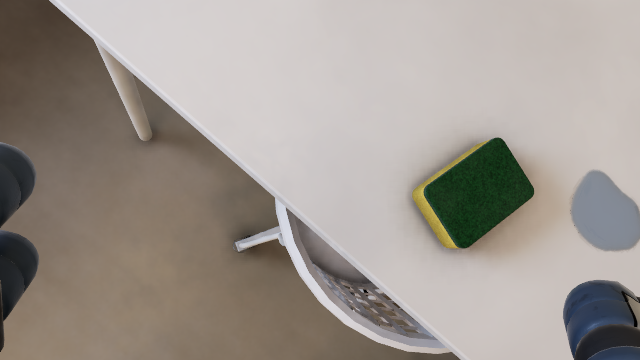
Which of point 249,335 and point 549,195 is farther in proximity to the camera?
point 249,335

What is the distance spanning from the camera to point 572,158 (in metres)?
0.513

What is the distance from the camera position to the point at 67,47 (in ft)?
3.818

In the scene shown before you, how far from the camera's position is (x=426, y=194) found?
1.420 feet

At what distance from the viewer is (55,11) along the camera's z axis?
45.95 inches

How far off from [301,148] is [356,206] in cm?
7.1

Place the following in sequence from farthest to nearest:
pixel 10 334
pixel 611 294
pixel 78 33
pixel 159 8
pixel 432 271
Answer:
1. pixel 78 33
2. pixel 10 334
3. pixel 432 271
4. pixel 159 8
5. pixel 611 294

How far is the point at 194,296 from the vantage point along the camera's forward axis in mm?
1164

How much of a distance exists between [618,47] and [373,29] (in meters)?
0.284

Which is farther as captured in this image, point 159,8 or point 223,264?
point 223,264

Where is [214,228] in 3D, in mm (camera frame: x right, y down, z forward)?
(-252, 116, 1195)

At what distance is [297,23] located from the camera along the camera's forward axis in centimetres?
45.6

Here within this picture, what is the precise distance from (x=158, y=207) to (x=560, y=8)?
3.054 feet

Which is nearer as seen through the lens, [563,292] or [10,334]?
[563,292]

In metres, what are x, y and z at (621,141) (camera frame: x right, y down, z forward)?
(0.320, -0.041, 0.531)

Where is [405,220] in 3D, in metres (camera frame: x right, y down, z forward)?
(0.078, 0.037, 0.458)

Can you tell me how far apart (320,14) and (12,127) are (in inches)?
37.20

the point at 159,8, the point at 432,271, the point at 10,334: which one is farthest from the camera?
the point at 10,334

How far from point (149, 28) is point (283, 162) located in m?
0.159

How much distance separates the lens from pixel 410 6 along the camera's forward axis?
1.600 feet

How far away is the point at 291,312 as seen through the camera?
3.988ft

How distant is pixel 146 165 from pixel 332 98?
0.833m

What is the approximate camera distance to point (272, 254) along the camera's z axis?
122.2 centimetres
